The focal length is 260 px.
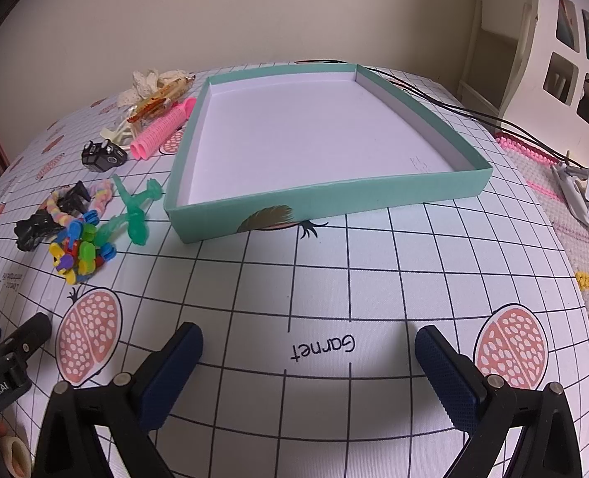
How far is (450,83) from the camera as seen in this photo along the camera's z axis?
0.446 metres

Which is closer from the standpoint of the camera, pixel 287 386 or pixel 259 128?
pixel 287 386

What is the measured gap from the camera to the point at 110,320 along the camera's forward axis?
0.125 m

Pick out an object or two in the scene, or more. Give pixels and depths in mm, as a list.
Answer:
- green tray [327, 198]: 150 mm

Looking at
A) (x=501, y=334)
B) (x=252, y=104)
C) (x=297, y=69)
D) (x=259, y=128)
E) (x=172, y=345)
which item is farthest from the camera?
(x=297, y=69)

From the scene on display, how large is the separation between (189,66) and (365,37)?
434 millimetres

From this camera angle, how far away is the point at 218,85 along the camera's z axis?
32.3 centimetres

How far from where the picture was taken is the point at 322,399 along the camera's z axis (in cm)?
9.9

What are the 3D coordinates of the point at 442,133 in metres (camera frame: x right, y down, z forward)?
(0.145, -0.106, 0.204)

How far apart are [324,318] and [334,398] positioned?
0.137 ft

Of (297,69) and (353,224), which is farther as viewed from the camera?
(297,69)

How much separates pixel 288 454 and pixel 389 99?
14.24 inches

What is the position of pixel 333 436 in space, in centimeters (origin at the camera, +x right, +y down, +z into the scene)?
(1.7, 8.8, 8.7)

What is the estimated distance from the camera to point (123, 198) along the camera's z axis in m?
0.170

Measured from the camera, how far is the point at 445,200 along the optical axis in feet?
0.574

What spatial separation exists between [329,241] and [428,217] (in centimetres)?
7.7

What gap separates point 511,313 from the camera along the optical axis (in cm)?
11.3

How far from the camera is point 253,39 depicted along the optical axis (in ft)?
1.490
